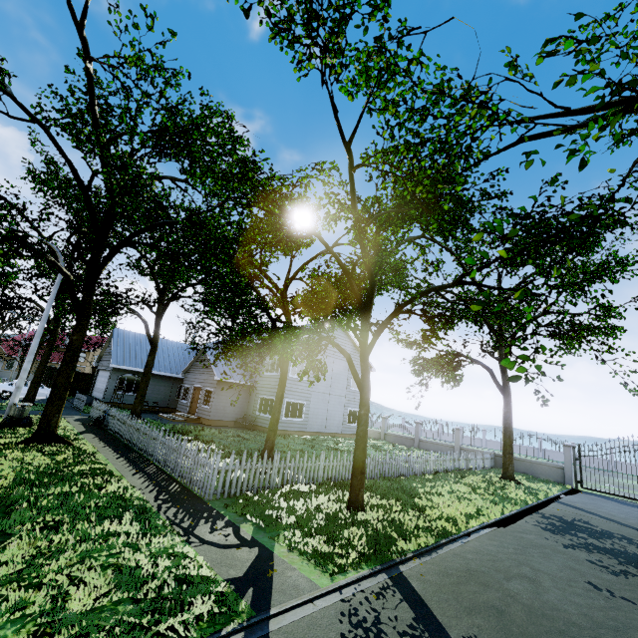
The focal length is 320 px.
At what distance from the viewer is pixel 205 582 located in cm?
475

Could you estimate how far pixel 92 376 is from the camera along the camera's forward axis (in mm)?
31297

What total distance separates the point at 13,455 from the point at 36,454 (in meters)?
0.53

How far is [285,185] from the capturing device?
9641mm

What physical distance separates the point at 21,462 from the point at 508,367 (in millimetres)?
12441

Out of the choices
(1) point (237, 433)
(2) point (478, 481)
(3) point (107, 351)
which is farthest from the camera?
(3) point (107, 351)

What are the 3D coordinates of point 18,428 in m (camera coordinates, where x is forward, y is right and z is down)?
(13.62, -12.84, 4.66)

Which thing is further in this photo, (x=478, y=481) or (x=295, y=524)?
(x=478, y=481)

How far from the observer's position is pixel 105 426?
16.4m

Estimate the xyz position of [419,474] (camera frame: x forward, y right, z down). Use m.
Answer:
(15.27, 4.79, 7.42)

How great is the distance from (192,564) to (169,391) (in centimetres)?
2636

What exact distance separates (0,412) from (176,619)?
20.9 meters

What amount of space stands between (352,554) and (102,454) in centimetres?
950

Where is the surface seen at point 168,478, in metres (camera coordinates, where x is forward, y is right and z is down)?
(9.37, -4.41, 4.70)

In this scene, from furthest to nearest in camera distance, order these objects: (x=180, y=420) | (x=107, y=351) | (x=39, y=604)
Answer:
(x=107, y=351)
(x=180, y=420)
(x=39, y=604)

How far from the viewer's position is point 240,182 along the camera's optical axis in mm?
10586

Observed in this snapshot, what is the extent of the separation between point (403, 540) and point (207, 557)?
4.24 m

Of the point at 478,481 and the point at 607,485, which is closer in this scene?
the point at 478,481

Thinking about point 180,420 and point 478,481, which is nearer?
point 478,481

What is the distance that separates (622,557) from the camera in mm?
8375

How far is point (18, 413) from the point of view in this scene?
1377cm

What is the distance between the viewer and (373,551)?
638 cm

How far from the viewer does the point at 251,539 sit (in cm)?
632
